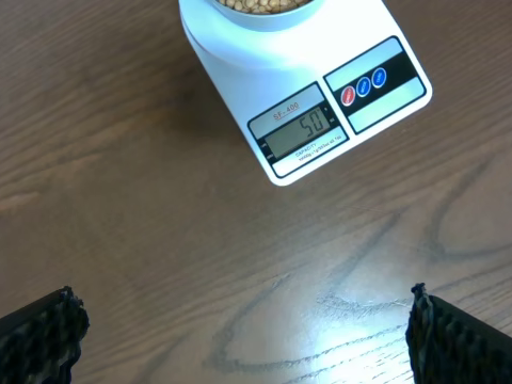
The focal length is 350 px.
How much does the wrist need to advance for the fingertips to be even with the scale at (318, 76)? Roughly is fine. around 9 inches
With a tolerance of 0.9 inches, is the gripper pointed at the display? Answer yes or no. no
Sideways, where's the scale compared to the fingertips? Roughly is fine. right: 2 inches
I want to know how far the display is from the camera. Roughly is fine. around 11 inches
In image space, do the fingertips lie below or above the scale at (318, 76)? below
